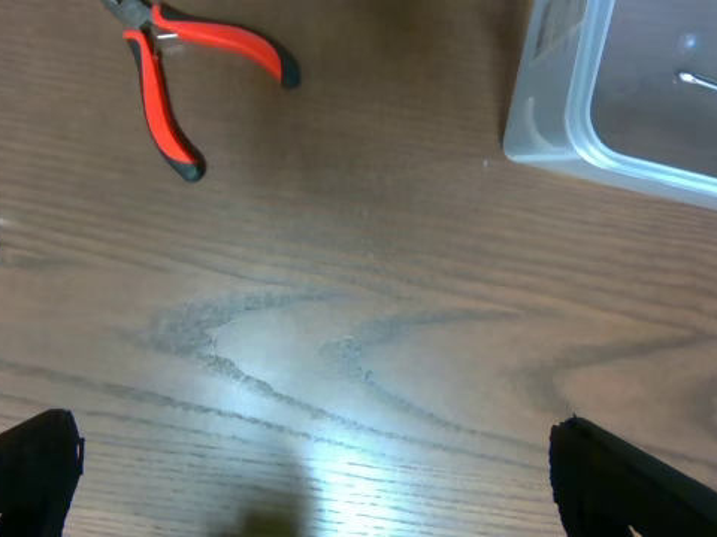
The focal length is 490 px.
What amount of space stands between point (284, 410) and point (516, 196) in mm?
177

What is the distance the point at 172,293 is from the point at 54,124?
109 mm

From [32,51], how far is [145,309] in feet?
0.487

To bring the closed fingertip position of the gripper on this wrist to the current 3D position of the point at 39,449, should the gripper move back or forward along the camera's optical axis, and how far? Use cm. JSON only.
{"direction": "back", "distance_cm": 1.7}

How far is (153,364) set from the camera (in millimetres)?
266

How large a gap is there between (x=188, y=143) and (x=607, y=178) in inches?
8.61

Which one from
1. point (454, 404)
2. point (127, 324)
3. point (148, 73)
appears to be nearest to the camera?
point (148, 73)

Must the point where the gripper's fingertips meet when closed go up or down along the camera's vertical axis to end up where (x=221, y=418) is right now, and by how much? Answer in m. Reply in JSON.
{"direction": "down", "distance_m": 0.053}

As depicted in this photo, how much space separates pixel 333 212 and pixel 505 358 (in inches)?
5.08

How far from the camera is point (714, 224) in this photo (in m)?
0.288

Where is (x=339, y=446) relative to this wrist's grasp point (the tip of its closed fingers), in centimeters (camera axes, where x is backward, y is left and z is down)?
(-18.7, 0.2, 7.0)

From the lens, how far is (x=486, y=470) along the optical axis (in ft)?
0.962

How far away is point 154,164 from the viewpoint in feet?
0.827

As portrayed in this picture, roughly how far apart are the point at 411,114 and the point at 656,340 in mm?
192

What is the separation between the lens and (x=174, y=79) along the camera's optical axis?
0.813 ft

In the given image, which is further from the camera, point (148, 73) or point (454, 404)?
point (454, 404)

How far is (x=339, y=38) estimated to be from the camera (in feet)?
0.834

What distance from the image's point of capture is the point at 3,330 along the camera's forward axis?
25.5 cm

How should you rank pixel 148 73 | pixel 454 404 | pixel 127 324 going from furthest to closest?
pixel 454 404 > pixel 127 324 > pixel 148 73

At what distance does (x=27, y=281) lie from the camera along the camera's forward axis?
0.829 feet

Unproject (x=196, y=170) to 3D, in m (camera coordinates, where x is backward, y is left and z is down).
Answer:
(-0.251, 0.086, -0.052)

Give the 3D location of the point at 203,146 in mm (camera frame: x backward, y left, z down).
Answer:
(-254, 83, -65)

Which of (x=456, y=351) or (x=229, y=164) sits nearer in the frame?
(x=229, y=164)

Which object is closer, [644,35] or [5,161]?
[5,161]

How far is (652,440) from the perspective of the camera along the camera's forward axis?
301 mm

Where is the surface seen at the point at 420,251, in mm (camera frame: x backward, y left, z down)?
(-273, -34, -9)

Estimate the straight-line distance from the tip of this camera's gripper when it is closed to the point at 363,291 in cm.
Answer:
17.9
